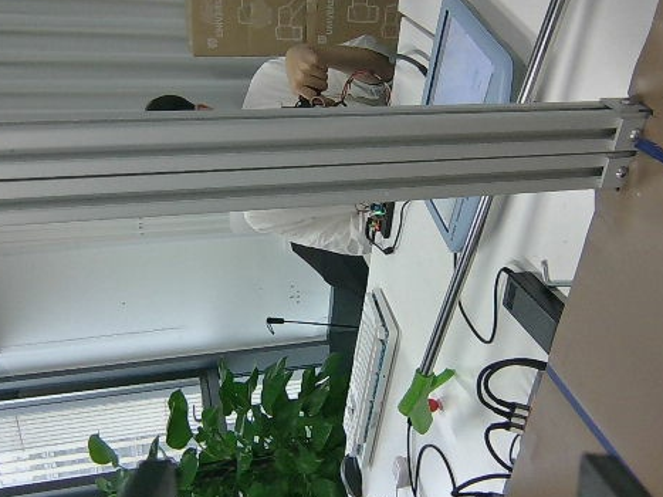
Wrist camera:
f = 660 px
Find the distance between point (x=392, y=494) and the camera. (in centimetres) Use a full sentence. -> Measured from the camera, point (x=392, y=494) is 133.9 cm away.
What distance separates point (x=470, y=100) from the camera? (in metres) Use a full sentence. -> Point (x=470, y=100) appears at a camera distance of 0.828 m.
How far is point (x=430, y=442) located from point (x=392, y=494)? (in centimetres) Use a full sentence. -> As the crow flies, point (x=430, y=442) to point (x=392, y=494) is 28.1 cm.
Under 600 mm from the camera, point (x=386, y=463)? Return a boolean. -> False
